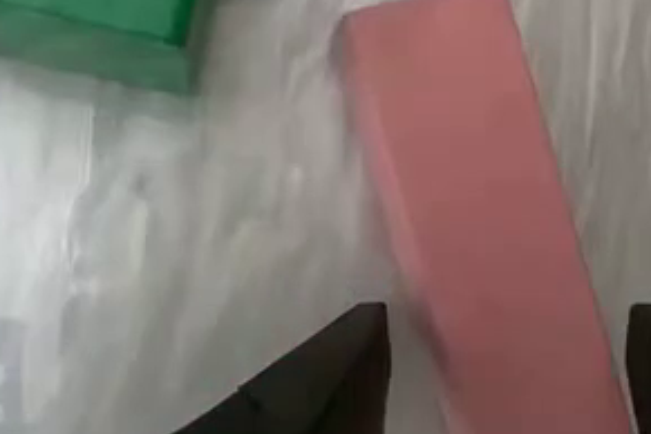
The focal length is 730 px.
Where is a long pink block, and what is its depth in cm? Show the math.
Pixel: (430, 48)
Endpoints: (405, 278), (573, 229)
Size in pixels = sqrt((573 - 405)^2 + (278 - 229)^2) = 175 px
True size: about 2.7 cm
Distance from the camera = focal length * true size / size in pixels = 730 * 2.7 / 175 = 11.3 cm
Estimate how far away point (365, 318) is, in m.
0.098
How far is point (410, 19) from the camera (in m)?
0.106
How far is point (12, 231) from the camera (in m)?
0.100
